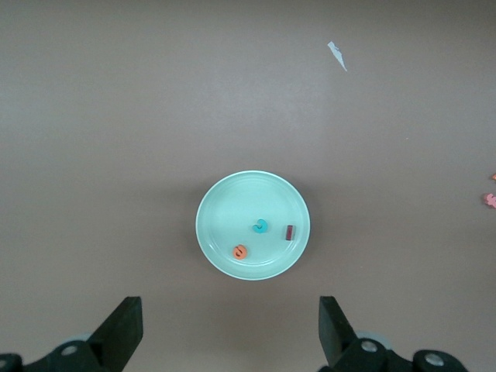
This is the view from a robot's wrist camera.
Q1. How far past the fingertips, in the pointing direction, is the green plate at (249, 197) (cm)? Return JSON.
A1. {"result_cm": 37.2}

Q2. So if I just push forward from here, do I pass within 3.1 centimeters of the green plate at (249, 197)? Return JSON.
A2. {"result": true}

